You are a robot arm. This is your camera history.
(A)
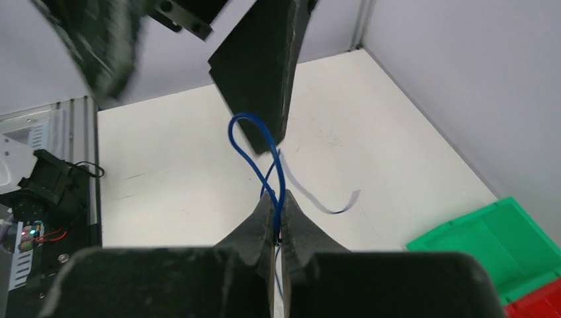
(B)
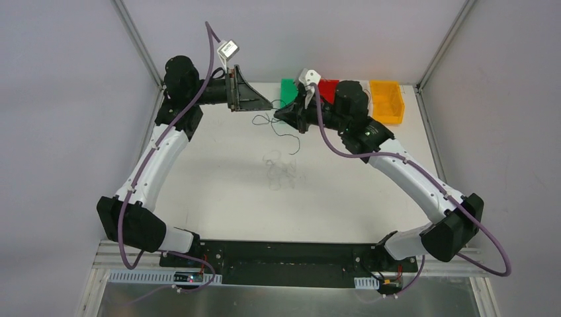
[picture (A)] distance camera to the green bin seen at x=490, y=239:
49 centimeters
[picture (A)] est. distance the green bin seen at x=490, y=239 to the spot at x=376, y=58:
53 centimeters
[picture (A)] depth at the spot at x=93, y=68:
11 centimeters
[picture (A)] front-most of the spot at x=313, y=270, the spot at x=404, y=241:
the spot at x=313, y=270
